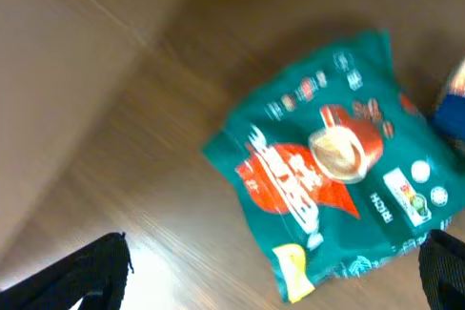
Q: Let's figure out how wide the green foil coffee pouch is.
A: 200 mm
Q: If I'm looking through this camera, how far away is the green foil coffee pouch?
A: 281 mm
